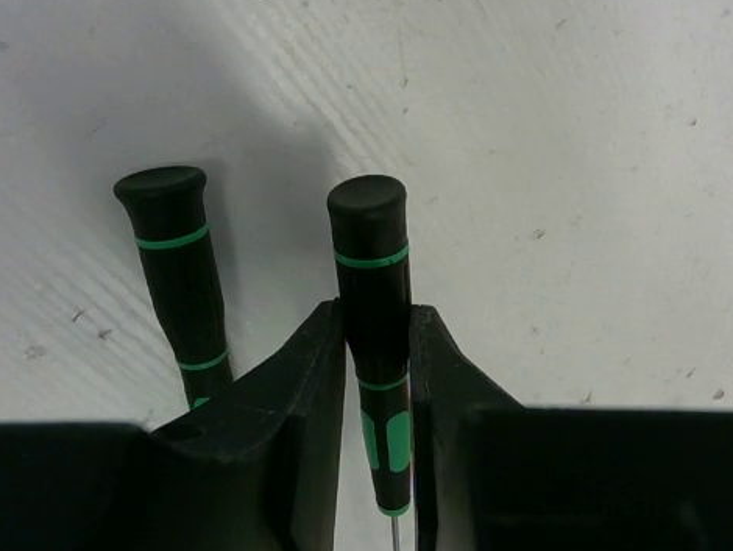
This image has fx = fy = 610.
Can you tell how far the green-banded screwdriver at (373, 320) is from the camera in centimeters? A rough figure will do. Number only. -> 14
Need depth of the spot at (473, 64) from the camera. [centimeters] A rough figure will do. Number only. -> 16
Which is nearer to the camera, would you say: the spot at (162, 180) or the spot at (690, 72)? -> spot at (162, 180)
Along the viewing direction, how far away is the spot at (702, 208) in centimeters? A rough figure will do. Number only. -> 21
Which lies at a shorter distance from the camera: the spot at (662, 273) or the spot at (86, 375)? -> spot at (86, 375)
